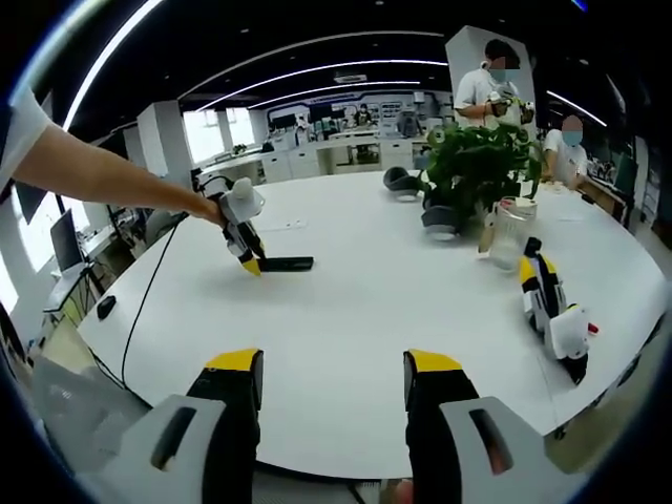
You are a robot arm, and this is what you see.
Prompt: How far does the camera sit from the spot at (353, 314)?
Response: around 34.4 cm

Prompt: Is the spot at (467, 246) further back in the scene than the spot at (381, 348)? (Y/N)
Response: Y

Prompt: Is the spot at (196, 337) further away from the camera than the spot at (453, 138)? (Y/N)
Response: N

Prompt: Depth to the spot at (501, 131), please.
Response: around 35.6 cm

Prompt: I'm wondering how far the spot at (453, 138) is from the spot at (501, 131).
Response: around 13.3 cm

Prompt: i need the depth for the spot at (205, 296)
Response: around 42.6 cm

